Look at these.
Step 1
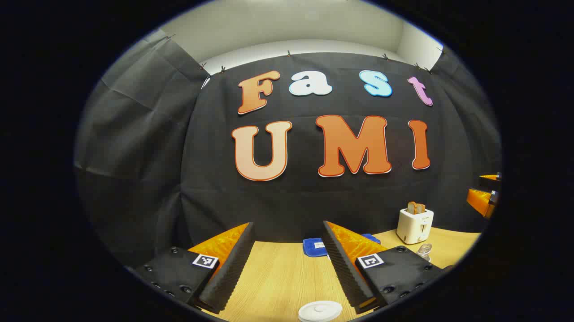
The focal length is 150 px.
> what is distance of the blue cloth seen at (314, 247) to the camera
54.5 cm
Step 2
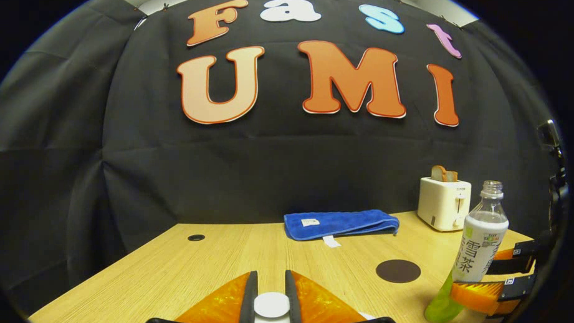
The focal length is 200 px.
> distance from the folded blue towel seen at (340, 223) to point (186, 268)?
45.6 cm
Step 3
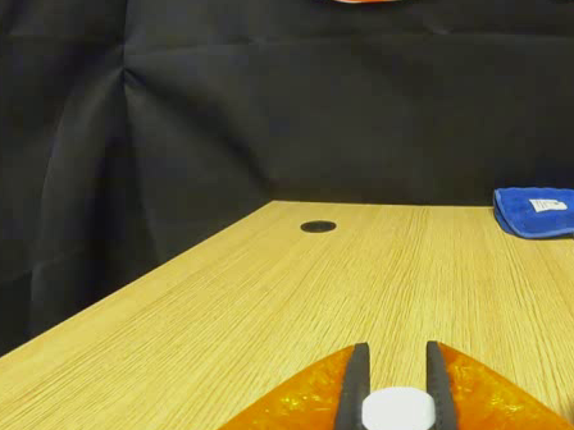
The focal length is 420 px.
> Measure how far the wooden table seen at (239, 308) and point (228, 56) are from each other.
51.4 cm
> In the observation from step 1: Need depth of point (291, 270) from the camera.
38.9 cm
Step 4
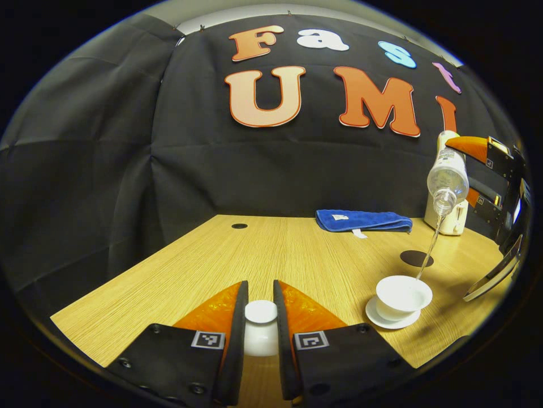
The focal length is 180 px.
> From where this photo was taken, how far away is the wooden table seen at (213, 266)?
34.5 cm
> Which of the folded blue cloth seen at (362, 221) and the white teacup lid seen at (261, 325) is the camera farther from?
The folded blue cloth
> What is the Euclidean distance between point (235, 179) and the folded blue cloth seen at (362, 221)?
51.7 cm
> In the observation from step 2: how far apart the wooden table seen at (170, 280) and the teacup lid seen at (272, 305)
34.7 cm
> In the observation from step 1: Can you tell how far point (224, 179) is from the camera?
69.1 cm
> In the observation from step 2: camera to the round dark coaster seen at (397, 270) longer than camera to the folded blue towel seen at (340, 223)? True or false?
False
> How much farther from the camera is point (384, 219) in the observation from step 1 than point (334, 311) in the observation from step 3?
16.2 cm
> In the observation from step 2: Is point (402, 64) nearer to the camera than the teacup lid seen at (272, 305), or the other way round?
The teacup lid seen at (272, 305)
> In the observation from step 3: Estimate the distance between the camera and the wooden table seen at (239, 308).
40.6 cm
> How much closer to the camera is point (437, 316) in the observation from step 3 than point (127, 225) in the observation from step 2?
19.0 cm
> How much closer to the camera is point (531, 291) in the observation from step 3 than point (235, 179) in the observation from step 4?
32.0 cm
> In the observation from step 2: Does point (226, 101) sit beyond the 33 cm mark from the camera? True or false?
True
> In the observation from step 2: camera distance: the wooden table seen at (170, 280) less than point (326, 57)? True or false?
True
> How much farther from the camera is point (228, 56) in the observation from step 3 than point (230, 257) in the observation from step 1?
61.3 cm
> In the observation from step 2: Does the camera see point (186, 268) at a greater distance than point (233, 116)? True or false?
False
